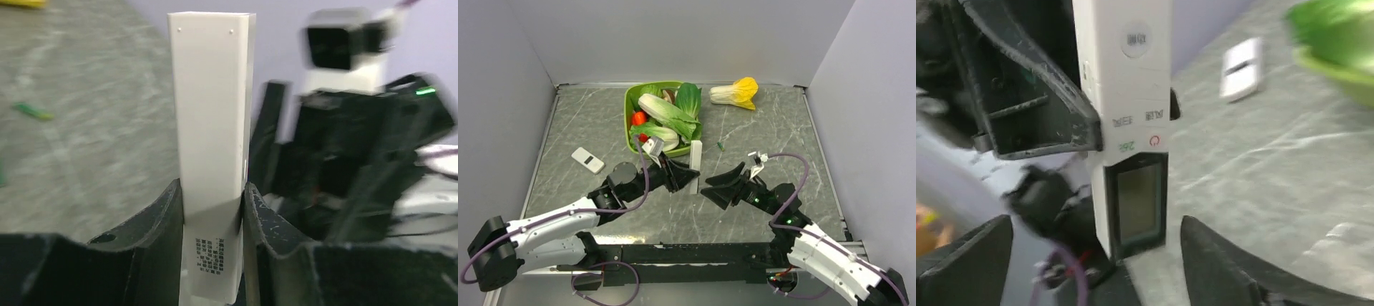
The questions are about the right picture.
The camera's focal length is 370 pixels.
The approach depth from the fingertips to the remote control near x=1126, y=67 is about 0.030 metres.
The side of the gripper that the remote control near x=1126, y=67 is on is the right.
